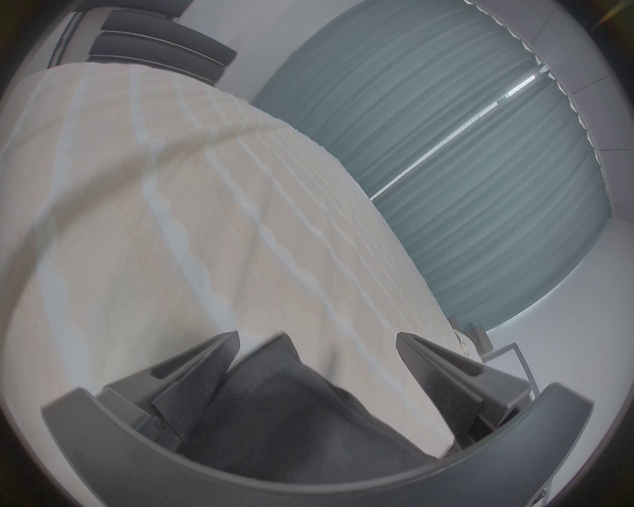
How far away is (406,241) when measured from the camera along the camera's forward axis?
1.251m

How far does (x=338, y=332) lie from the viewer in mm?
140

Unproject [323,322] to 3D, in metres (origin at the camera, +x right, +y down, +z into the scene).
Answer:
(0.006, 0.058, 0.135)

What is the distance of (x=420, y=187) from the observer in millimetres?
1093

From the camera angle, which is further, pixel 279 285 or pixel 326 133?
pixel 326 133

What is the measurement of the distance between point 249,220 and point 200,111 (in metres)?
0.193

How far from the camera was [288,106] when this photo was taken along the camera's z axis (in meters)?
1.291

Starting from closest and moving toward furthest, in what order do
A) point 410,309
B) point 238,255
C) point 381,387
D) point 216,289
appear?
point 216,289
point 238,255
point 381,387
point 410,309

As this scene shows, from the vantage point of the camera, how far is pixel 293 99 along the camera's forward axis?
124.8 cm

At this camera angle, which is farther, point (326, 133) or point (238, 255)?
point (326, 133)

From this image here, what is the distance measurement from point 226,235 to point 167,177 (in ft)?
0.212

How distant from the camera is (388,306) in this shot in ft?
0.847

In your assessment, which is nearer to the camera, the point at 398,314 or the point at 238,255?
the point at 238,255

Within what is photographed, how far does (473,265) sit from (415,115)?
1234 mm

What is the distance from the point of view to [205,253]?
9.3 centimetres

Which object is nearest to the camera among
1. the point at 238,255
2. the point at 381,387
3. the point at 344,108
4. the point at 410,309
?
the point at 238,255

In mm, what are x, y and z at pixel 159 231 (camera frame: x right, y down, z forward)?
(-88, -12, 76)

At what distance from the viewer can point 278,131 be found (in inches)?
15.00

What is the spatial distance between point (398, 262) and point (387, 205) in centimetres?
85.7

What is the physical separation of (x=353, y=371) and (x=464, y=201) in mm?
1442

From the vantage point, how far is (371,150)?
1.156 meters

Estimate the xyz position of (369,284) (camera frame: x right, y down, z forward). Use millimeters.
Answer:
(81, 47, 250)

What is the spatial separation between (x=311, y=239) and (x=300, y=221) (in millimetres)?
26
